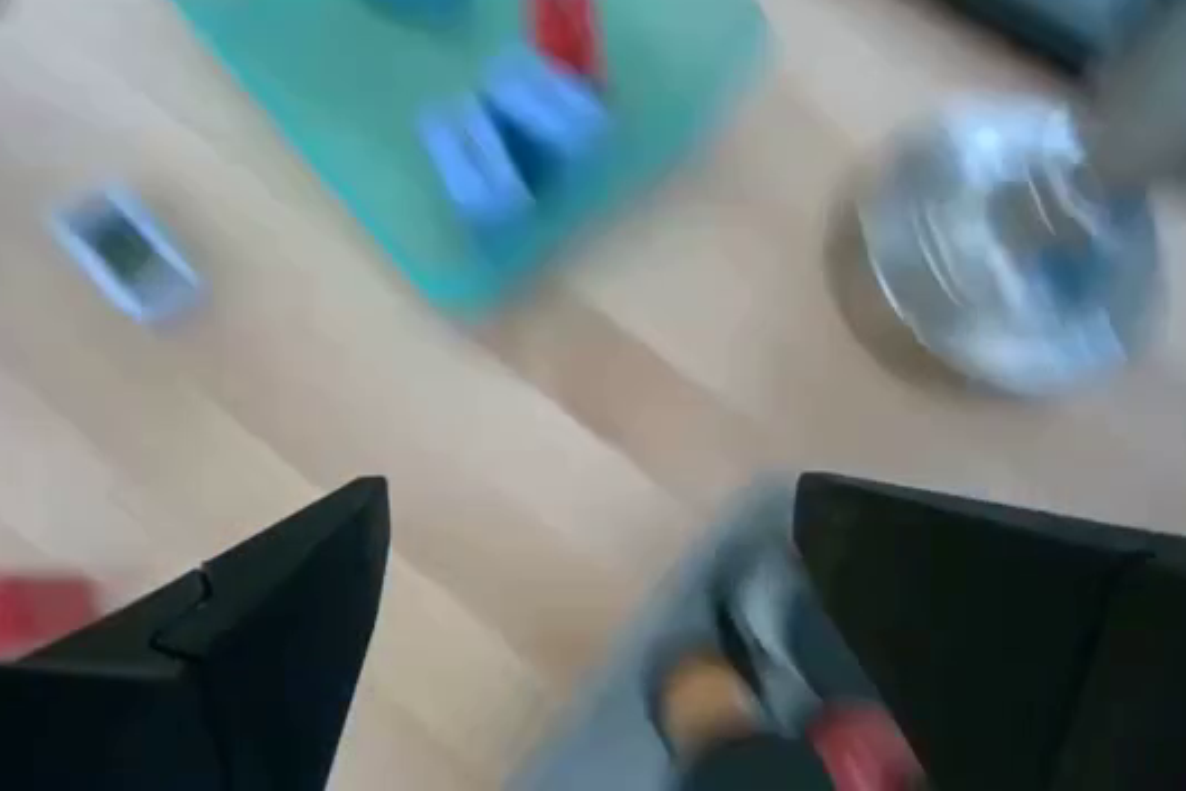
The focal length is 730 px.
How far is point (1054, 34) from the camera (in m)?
0.358
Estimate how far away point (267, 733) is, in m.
0.069
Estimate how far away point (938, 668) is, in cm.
7.6
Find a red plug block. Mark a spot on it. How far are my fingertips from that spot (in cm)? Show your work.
Where the fingertips would meet: at (606, 511), depth ≈ 10.9 cm
Red plug block: at (572, 52), depth ≈ 30.5 cm
Forward = object depth − fingertip depth = 30.5 − 10.9 = 19.6 cm
Right of the fingertips ≈ 0.5 cm
Down from the fingertips ≈ -15.9 cm
Straight-line distance = √(forward² + right² + down²) = √(19.6² + 0.5² + (-15.9)²) = 25.2 cm
